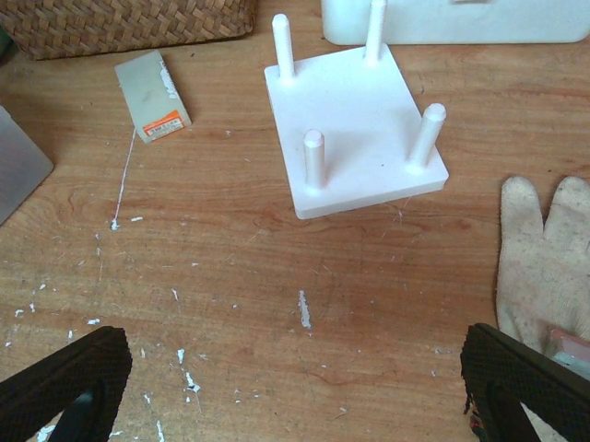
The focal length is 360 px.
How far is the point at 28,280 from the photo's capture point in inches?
11.08

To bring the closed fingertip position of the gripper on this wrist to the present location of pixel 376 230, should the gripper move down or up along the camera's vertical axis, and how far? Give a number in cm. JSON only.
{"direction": "up", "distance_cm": 2.4}

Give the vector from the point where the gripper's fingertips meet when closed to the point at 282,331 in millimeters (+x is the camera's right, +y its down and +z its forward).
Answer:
(-7, 44, 152)

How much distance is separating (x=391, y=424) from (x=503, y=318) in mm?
100

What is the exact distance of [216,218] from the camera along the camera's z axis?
29.1 cm

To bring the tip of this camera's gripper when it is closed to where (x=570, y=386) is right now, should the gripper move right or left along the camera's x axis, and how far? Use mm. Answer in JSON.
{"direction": "right", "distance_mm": 47}

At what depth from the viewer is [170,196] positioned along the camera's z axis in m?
0.304

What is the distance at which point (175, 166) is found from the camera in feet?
1.043

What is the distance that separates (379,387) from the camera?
22.7cm

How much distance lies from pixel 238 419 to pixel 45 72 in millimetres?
408

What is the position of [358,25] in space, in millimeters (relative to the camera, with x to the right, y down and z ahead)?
(63, -184, 337)

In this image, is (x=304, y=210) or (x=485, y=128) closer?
(x=304, y=210)

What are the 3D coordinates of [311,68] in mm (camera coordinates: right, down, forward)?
(18, -141, 334)

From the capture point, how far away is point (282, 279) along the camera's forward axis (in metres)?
0.263

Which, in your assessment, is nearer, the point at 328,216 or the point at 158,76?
the point at 328,216

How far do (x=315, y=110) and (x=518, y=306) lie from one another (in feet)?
0.701

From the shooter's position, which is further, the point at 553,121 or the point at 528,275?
the point at 553,121

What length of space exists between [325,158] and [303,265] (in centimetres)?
8.8

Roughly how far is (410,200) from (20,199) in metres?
0.332

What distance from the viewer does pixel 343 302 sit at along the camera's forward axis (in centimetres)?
25.2

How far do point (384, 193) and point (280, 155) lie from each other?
0.318ft

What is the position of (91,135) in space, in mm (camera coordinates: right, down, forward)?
(-193, -81, 343)

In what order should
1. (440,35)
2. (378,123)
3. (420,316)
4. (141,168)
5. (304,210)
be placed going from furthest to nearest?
(440,35) > (141,168) > (378,123) > (304,210) > (420,316)

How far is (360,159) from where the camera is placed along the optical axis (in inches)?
11.23

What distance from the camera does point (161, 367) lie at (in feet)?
0.798

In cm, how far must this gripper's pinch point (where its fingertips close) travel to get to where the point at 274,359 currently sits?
15.7

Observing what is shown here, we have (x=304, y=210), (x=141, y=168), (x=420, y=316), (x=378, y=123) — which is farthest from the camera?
(x=141, y=168)
